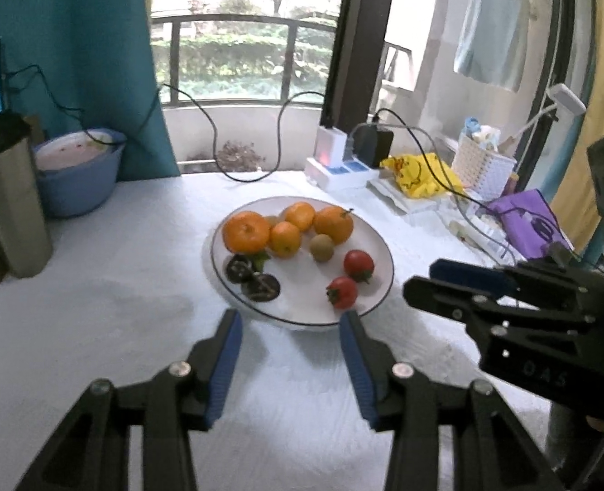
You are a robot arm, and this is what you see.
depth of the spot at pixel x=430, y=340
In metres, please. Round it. Somewhere near 0.23 m.
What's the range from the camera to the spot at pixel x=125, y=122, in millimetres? Somewhere near 288 mm.
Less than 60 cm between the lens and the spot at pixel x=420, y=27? Nope
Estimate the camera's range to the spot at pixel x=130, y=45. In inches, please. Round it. The spot at pixel x=130, y=45 sits about 8 in away.
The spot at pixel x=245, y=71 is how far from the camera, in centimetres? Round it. Around 156 cm.
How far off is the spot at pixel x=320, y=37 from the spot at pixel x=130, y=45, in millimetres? Roughly 1820 mm in a straight line.
